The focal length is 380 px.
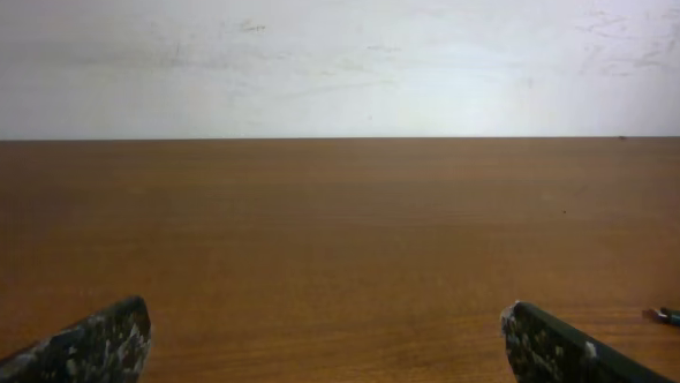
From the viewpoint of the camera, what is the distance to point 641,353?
291mm

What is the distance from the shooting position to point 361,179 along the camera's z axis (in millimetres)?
510

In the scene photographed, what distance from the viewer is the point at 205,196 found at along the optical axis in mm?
454

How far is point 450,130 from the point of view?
2.122 feet

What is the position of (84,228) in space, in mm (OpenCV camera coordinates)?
(-269, 39, 388)

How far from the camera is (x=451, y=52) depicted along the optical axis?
579 mm

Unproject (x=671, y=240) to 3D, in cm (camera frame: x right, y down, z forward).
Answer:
(37.3, 5.5, 42.1)

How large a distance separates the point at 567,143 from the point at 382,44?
1.229 ft

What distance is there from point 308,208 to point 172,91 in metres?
0.299

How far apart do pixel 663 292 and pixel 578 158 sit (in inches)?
12.03

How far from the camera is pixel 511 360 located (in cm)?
9.6

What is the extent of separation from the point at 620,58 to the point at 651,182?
0.728 ft

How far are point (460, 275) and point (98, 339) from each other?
1.086 feet

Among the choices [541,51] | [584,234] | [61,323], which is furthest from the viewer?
[541,51]

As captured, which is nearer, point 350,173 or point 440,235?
point 440,235

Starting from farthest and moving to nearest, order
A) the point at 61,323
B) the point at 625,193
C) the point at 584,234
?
the point at 625,193
the point at 584,234
the point at 61,323

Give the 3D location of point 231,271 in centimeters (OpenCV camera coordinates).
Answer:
(-10.1, 7.4, 34.7)

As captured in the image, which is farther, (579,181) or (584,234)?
(579,181)

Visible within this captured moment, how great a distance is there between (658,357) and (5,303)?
20.48 inches

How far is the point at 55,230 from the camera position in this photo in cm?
38.4

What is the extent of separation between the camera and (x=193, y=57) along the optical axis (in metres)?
0.539

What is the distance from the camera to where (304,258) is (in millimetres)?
366
